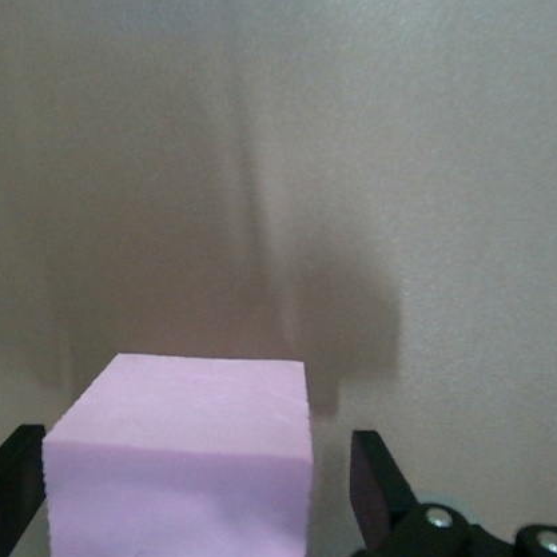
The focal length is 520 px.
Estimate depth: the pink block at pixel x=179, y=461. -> Looks like 4.5 inches.
